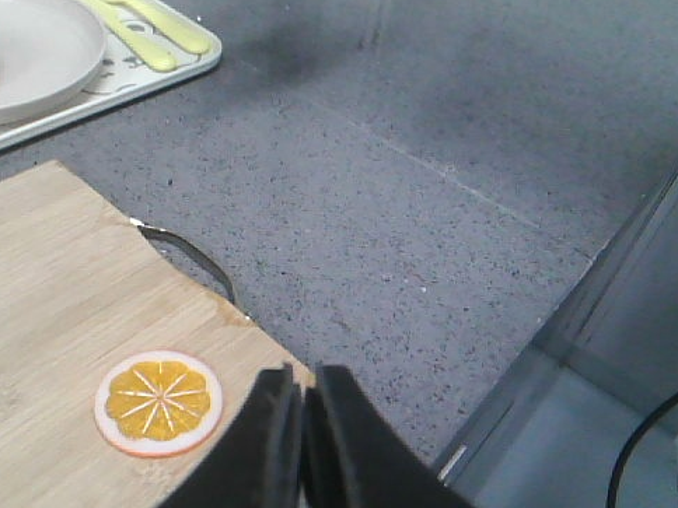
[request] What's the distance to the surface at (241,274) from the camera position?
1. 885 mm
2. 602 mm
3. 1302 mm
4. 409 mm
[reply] 4
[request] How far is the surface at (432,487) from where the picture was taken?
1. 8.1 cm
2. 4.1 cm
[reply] 1
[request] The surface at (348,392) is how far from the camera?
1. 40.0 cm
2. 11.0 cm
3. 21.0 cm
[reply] 2
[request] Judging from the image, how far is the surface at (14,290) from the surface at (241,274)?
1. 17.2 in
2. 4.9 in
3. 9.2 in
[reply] 2
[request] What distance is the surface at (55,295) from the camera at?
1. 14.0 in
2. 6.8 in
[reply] 1
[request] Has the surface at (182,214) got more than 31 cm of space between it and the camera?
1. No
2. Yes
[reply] 2
